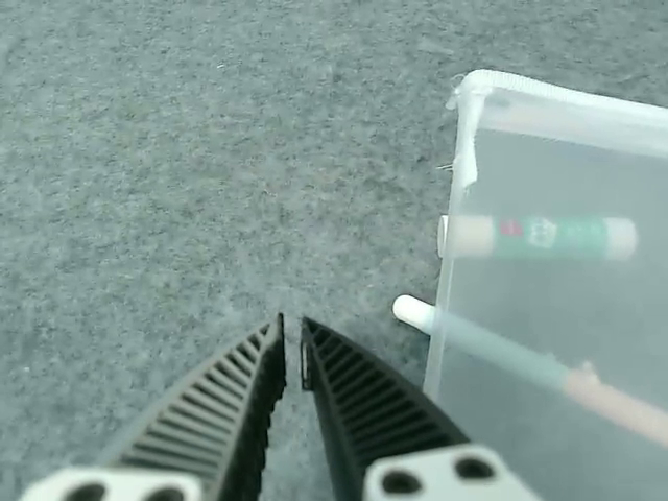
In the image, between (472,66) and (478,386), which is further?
(472,66)

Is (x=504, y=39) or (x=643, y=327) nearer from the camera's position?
(x=643, y=327)

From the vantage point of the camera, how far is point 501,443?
162 mm

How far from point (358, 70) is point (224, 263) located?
13.9cm

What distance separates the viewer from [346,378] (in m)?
0.104

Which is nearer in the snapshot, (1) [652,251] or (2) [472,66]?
(1) [652,251]

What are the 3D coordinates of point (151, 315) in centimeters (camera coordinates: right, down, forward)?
(-7.9, 2.7, 20.4)

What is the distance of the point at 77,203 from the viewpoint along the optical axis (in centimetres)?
23.7

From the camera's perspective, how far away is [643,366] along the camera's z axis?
0.178m

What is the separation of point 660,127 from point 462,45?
0.113 m

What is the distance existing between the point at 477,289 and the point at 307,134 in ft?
0.394

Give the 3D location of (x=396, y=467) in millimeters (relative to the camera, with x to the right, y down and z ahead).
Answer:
(10, 33, 73)

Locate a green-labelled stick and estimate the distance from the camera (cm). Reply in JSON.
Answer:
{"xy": [538, 236], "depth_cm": 20.6}

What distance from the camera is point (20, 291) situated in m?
0.211

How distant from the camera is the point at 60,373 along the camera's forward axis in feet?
0.630

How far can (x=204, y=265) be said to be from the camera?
21.4cm

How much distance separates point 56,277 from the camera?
8.49 inches

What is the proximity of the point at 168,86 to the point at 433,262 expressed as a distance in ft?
0.613
